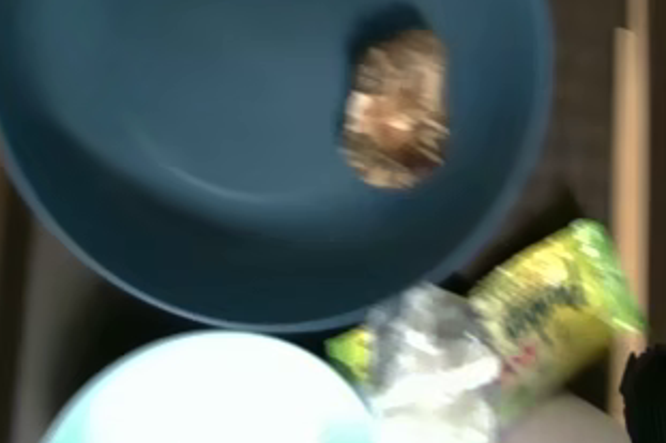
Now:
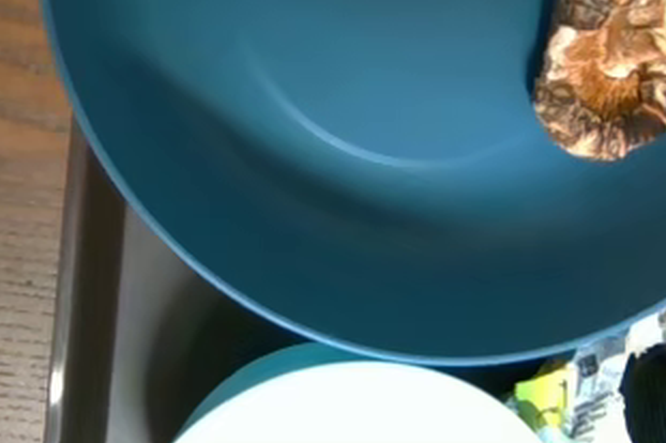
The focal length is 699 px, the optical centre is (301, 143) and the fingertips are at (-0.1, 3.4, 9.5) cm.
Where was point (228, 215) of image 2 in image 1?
[119, 233]
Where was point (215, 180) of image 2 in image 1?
[109, 210]
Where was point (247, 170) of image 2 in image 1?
[134, 205]
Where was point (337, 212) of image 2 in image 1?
[204, 234]
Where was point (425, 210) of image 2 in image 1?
[266, 229]
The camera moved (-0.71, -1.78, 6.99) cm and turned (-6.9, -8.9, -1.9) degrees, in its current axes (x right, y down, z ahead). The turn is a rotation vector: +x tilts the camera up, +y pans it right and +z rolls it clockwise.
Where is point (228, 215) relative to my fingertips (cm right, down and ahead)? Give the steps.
Match in image 1: (119, 233)
Lens distortion: small
With the camera's turn undone = (119, 233) rotated by (6.9, 8.9, 1.9) degrees = (231, 143)
Shift in y = 143 - 215 = -72 px
Pixels from centre = 143 - 143 = 0 px
Depth = (focal length · move down - pixels from centre · move ahead) / shift = (699 · (-1.78) - 0 · 6.99) / (-72) = (-1244.22 - 0) / (-72) = -1244.22 / (-72) = 17.3 cm
Right of the camera = (x - centre x) · depth / focal length = (228 - 301) · 17.3 / 699 = -1.8 cm
Down from the camera = (y - centre y) · depth / focal length = (215 - 143) · 17.3 / 699 = 1.8 cm
Offset = (right, down, depth) - fingertips = (-1.8, 1.8, 17.3) - (-0.1, 3.4, 9.5) = (-1.7, -1.6, 7.8) cm
Would closing now pinch that exact spot? no
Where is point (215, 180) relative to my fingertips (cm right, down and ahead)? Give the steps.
Match in image 1: (109, 210)
Lens distortion: small
With the camera's turn undone = (109, 210) rotated by (6.9, 8.9, 1.9) degrees = (222, 120)
Shift in y = 120 - 180 = -60 px
Pixels from centre = 120 - 143 = -23 px
Depth = (focal length · move down - pixels from centre · move ahead) / shift = (699 · (-1.78) - (-23) · 6.99) / (-60) = (-1244.22 - (-160.77)) / (-60) = -1083.45 / (-60) = 18.1 cm
Right of the camera = (x - centre x) · depth / focal length = (215 - 301) · 18.1 / 699 = -2.2 cm
Down from the camera = (y - centre y) · depth / focal length = (180 - 143) · 18.1 / 699 = 1.0 cm
Offset = (right, down, depth) - fingertips = (-2.2, 1.0, 18.1) - (-0.1, 3.4, 9.5) = (-2.1, -2.4, 8.6) cm
Would closing now pinch that exact spot? no
